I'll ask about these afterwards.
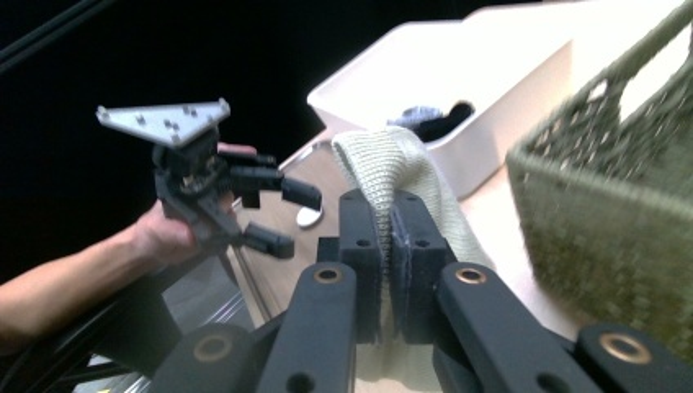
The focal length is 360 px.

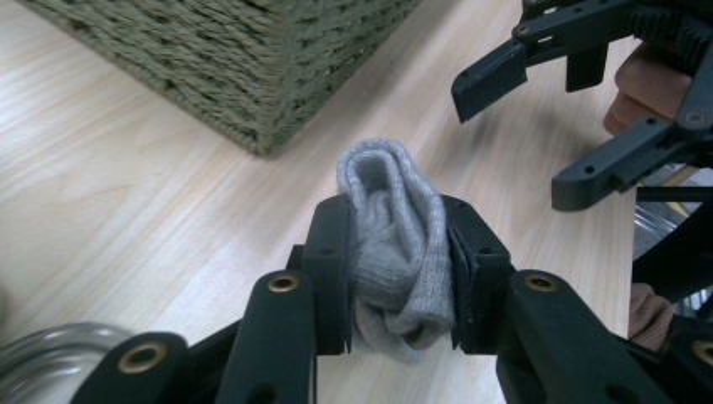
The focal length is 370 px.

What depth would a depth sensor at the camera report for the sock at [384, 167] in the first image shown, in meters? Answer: 0.121
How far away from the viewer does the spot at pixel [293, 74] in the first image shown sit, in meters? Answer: 1.339
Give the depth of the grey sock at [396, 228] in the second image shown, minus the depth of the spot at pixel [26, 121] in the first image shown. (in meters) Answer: -0.914
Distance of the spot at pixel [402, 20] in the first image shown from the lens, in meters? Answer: 1.477
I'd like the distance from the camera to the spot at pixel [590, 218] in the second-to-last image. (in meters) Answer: 0.162
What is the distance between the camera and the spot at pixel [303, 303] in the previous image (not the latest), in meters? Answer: 0.063
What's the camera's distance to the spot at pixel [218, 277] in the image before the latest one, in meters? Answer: 1.614
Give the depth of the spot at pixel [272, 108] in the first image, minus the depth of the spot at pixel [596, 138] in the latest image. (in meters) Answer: 1.082
